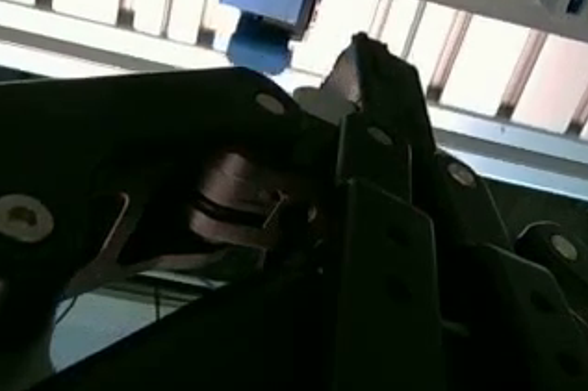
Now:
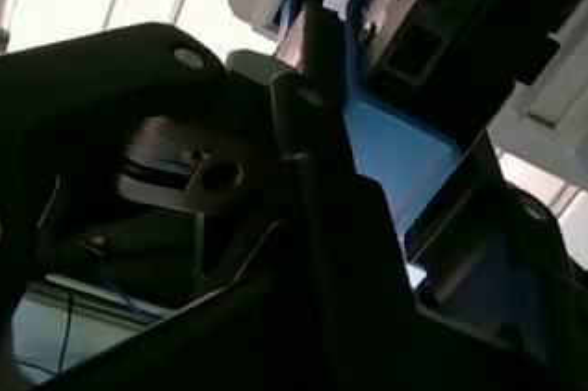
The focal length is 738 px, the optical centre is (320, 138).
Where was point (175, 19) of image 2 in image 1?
out of view
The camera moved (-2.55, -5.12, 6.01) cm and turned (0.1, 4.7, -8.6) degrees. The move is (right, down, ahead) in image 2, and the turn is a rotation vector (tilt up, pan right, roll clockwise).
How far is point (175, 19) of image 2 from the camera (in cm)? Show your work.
In image 1: out of view, so can't triangulate
Estimated depth ≈ 27.6 cm
